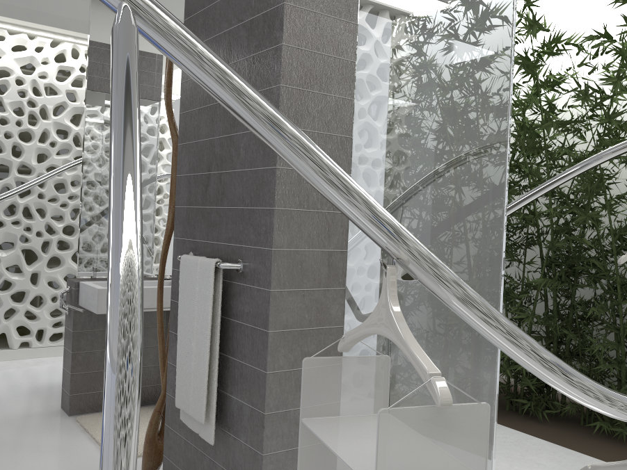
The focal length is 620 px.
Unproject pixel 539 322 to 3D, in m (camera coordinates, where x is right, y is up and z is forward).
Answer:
(1.78, -0.69, 4.89)

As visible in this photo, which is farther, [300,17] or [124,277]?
[300,17]

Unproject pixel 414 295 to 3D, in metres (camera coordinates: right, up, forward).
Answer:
(0.39, -0.23, 2.39)

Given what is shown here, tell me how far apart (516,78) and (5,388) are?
17.3 ft

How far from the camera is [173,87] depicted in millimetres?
4311

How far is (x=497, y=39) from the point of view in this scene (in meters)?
2.61

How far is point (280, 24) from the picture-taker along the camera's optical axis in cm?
200

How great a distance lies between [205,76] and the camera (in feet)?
3.27

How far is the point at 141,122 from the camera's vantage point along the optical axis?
419 centimetres

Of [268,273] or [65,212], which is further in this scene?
[65,212]

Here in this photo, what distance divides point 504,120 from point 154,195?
2.51 metres

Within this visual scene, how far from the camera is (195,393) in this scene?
2228mm

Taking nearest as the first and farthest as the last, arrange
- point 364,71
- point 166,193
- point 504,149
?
point 364,71, point 504,149, point 166,193

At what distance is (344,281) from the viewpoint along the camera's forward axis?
7.14ft

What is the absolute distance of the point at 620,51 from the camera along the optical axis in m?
4.53

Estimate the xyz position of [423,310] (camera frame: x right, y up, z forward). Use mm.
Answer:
(428, -294, 2418)

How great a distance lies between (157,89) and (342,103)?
248 centimetres

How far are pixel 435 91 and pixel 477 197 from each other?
484 mm

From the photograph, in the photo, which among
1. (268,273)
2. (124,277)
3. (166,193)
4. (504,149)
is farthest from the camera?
(166,193)

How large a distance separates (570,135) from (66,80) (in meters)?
4.85

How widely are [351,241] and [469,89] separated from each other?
87cm

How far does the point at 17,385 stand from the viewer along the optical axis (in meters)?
4.50

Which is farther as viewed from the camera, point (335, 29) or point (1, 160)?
point (1, 160)
